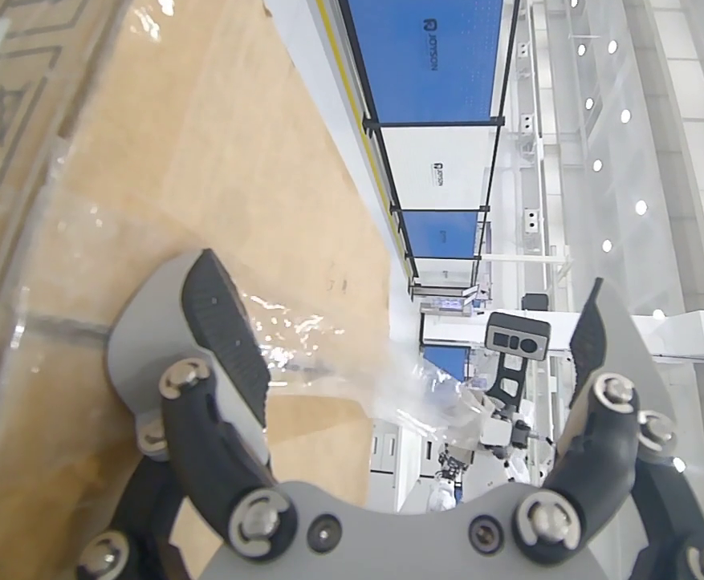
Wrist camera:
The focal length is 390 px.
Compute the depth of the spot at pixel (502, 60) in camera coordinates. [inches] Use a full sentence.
The range from the camera to the spot at pixel (502, 60) is 95.0 in.
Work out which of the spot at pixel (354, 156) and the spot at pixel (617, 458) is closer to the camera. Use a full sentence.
Between the spot at pixel (354, 156) and the spot at pixel (617, 458), the one more in the foreground is the spot at pixel (617, 458).
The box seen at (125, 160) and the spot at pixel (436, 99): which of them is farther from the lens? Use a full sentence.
Ranking the box seen at (125, 160) and the spot at pixel (436, 99) by depth, the farther comes out as the spot at pixel (436, 99).
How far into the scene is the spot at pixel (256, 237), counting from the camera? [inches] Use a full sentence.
The image puts the spot at pixel (256, 237) at a depth of 4.9 in.
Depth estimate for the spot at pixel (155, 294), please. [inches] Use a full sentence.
The spot at pixel (155, 294) lies at roughly 3.4 in from the camera.
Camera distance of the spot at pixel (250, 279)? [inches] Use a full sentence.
Seen from the camera, the spot at pixel (250, 279) lies at a depth of 5.0 in.
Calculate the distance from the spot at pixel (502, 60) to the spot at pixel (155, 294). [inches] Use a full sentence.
distance from the spot at pixel (502, 60) to the spot at pixel (155, 294) is roughly 118.5 in
